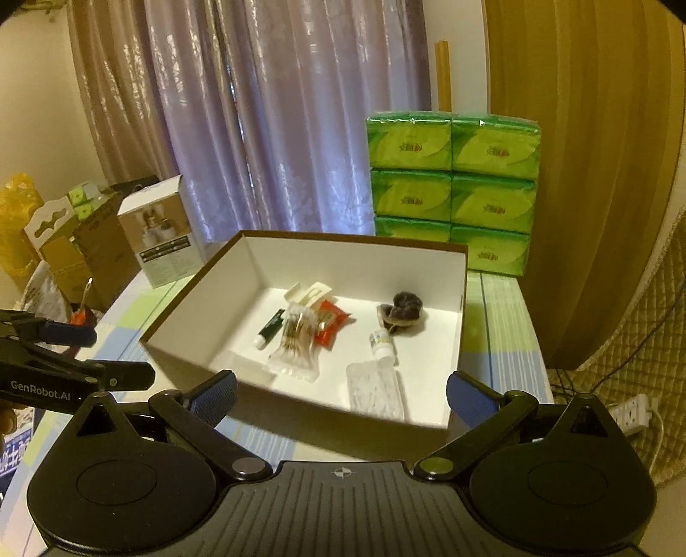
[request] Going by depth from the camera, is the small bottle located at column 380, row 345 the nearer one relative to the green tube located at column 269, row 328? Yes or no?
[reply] Yes.
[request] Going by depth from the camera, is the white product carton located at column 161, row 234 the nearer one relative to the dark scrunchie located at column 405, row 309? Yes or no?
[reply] No.
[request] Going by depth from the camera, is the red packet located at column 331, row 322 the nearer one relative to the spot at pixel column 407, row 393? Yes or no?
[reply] No.
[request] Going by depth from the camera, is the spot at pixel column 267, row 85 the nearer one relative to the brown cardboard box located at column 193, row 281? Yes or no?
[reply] No.
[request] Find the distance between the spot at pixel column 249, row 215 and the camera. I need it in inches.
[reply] About 59.6 inches.
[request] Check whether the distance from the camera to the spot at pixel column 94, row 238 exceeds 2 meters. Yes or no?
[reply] No.
